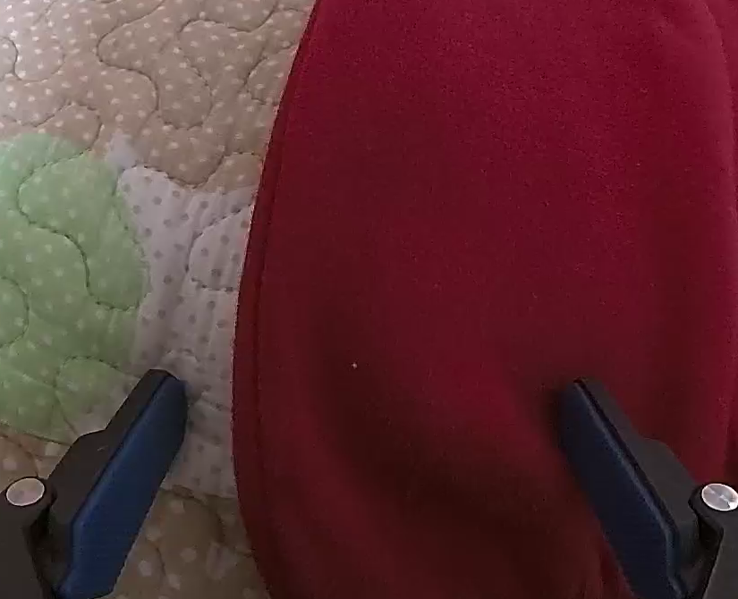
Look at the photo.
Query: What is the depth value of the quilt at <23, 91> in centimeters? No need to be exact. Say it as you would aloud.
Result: Eleven centimetres.
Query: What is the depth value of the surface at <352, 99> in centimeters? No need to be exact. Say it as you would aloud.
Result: Twelve centimetres.
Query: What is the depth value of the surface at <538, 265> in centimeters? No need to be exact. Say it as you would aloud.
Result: Twelve centimetres.
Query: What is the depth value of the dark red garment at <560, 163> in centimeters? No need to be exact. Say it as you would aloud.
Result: Thirteen centimetres.
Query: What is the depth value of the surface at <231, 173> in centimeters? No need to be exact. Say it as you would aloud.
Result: Twelve centimetres.
